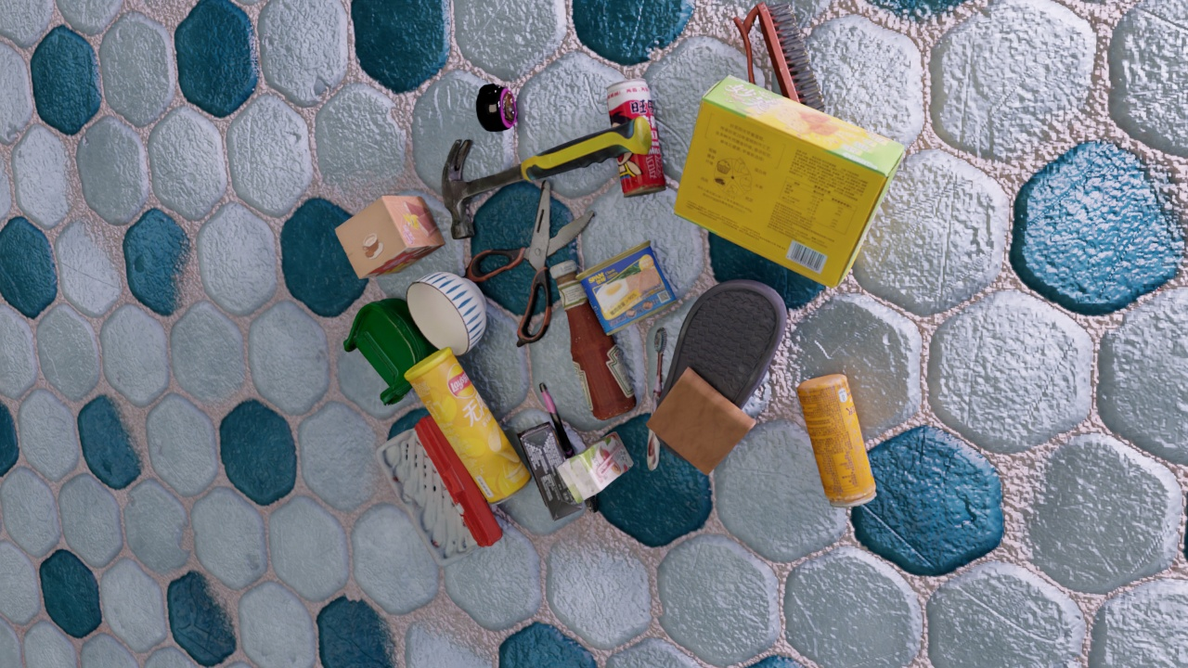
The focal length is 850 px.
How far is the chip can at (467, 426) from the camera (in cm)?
113.6
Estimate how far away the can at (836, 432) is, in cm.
98.2
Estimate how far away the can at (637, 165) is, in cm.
102.5
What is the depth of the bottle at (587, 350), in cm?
108.3
